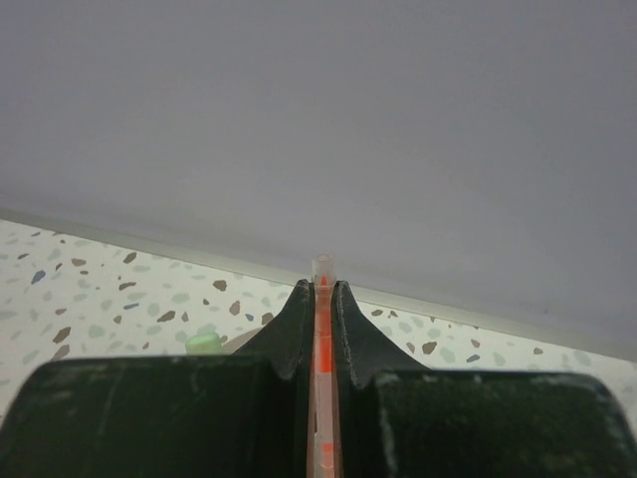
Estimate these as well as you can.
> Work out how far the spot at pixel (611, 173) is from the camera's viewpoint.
33.9 cm.
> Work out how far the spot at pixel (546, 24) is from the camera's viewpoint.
28.1 cm.
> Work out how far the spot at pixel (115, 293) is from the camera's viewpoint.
45.0 cm.
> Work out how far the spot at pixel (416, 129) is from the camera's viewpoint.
35.7 cm.
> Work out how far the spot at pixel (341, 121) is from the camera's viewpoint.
36.9 cm.
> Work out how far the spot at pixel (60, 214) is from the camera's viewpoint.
55.2 cm.
